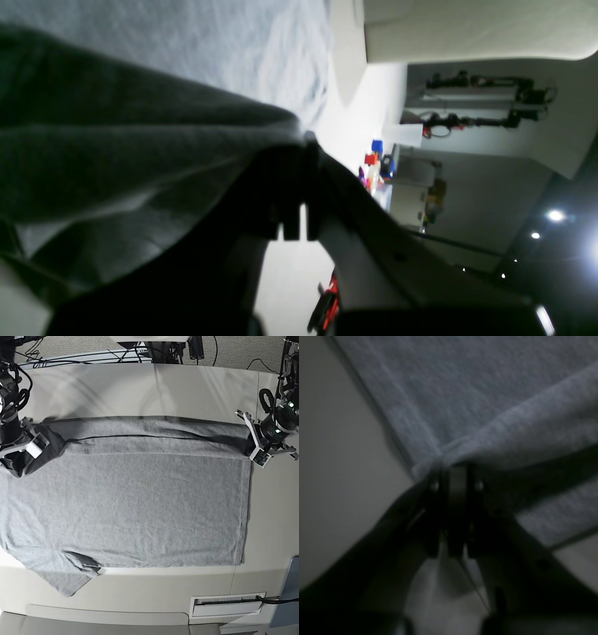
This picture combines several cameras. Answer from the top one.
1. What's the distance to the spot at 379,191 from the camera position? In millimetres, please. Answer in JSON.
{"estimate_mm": 990}
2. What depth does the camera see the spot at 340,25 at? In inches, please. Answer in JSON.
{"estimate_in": 17.9}
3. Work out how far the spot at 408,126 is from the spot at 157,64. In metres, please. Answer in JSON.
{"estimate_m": 1.024}
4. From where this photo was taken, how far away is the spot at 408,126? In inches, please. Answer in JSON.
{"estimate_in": 40.7}
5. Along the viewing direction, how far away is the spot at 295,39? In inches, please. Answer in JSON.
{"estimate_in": 12.6}
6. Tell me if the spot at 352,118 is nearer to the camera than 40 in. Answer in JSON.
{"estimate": true}
